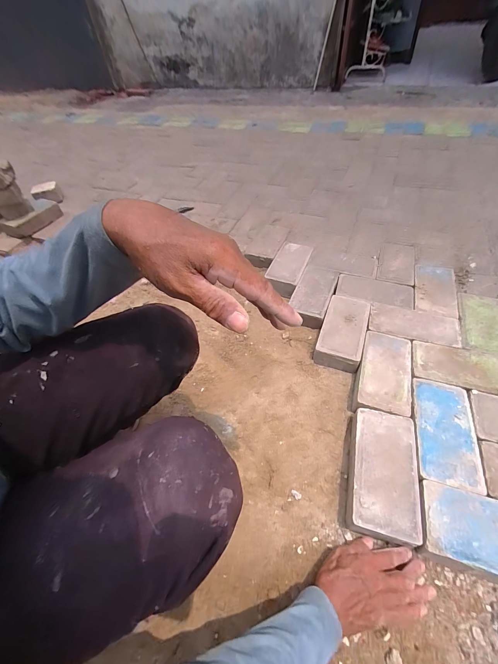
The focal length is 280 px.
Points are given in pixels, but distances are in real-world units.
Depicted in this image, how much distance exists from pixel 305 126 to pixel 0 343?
2194 millimetres

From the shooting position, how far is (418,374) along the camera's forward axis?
62.4cm

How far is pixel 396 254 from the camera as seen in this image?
0.930m

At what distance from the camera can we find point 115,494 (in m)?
0.213

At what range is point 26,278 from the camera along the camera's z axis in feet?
0.896

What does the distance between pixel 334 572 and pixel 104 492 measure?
378mm

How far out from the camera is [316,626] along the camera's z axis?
0.350m

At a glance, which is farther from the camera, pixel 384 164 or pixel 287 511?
pixel 384 164

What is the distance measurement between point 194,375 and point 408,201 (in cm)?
113.7

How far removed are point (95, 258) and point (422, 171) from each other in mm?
1575

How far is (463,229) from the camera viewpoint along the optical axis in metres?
0.983

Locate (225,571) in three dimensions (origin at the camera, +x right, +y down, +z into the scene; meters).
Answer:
(-0.039, 0.395, 0.463)

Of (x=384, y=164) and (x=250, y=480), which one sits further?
(x=384, y=164)

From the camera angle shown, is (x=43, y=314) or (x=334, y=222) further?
(x=334, y=222)

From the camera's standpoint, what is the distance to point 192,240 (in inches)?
8.43

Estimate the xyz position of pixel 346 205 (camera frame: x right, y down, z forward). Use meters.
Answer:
(0.393, -0.509, 1.132)

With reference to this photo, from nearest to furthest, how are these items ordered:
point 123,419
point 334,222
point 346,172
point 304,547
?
point 123,419 → point 304,547 → point 334,222 → point 346,172

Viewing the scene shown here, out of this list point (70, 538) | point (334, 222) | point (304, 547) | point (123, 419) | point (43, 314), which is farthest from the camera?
point (334, 222)

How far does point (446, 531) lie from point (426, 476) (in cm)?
7.9

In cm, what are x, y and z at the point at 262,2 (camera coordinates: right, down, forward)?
(9.0, -221.3, 188.5)

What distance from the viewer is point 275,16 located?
1988mm

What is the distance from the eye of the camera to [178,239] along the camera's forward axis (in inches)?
8.38

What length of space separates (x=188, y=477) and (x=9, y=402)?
0.264 m
